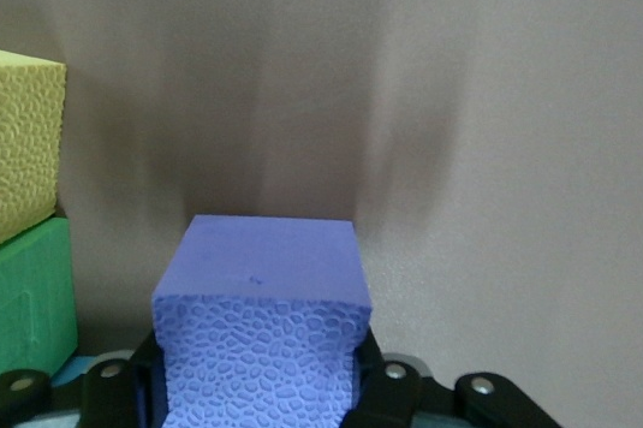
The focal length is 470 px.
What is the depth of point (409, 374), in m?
0.113
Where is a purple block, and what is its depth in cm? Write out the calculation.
Position in the image: (262, 303)
Endpoints: (157, 333), (364, 336)
Span in pixels = sqrt((364 - 157)^2 + (336 - 333)^2) = 207 px
Real span: about 5.6 cm
Depth = focal length * real span / span in pixels = 470 * 5.6 / 207 = 12.7 cm
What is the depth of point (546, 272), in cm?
17.7
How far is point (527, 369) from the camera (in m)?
0.188
